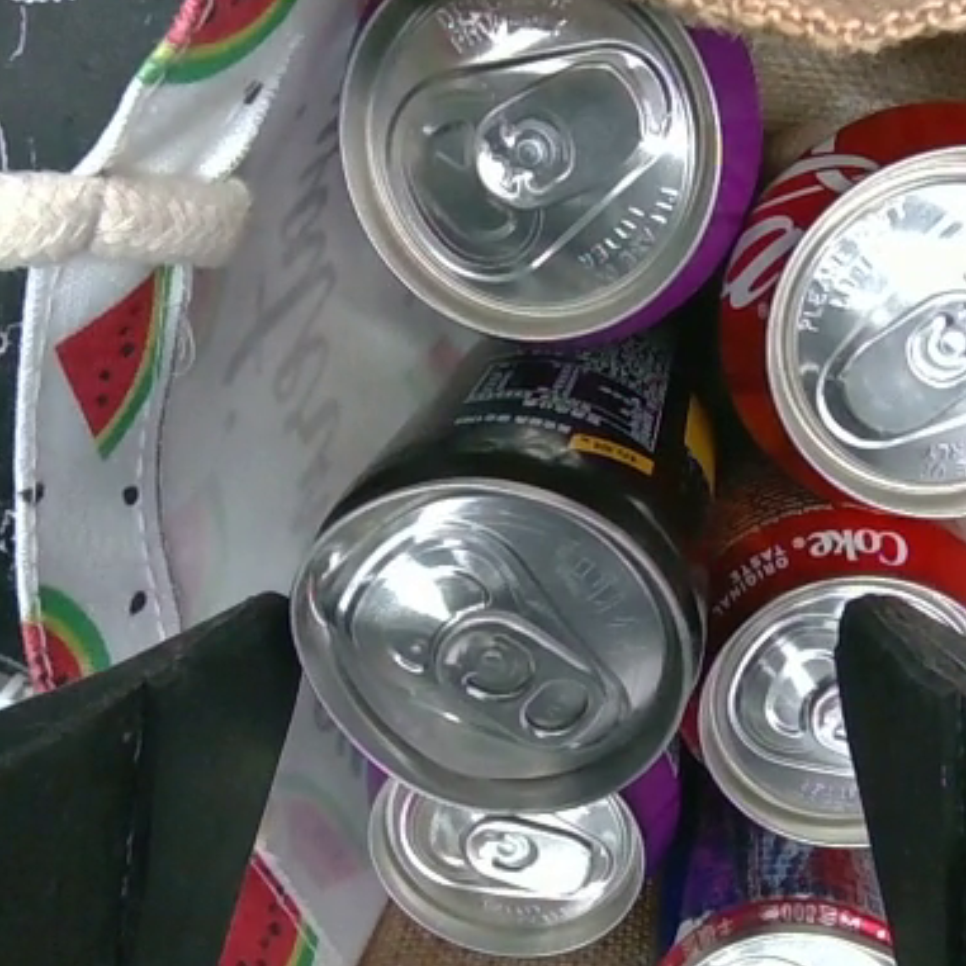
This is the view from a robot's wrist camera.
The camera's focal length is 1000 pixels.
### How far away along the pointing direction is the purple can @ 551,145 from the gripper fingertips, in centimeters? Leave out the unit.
4.3

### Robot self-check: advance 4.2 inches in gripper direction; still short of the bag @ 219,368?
No.

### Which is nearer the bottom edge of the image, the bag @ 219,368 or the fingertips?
The fingertips.

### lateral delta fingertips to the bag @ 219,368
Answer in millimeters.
left 60

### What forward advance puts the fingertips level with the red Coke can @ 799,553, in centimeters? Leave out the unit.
1.8

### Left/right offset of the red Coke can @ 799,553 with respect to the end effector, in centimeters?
right 3.8

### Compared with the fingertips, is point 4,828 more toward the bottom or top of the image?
Bottom.

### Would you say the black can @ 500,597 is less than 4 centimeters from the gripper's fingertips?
Yes.

